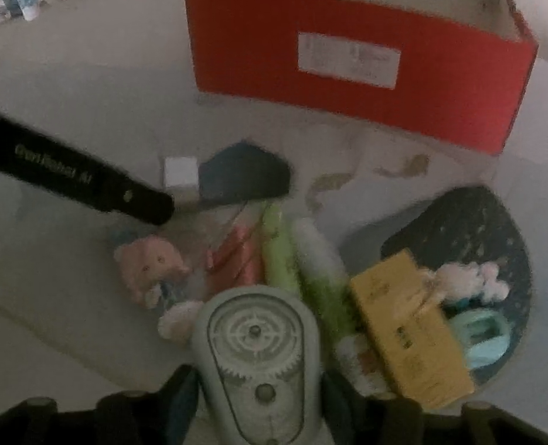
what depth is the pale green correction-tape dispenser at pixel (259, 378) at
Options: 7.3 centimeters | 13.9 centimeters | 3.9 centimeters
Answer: 13.9 centimeters
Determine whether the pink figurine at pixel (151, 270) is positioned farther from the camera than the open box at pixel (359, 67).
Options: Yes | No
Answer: No
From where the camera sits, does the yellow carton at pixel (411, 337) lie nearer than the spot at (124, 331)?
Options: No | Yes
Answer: Yes
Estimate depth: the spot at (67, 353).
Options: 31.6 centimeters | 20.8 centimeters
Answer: 20.8 centimeters
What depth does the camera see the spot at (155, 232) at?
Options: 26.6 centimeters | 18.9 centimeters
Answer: 26.6 centimeters
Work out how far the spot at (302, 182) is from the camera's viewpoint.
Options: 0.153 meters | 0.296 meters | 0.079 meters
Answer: 0.296 meters
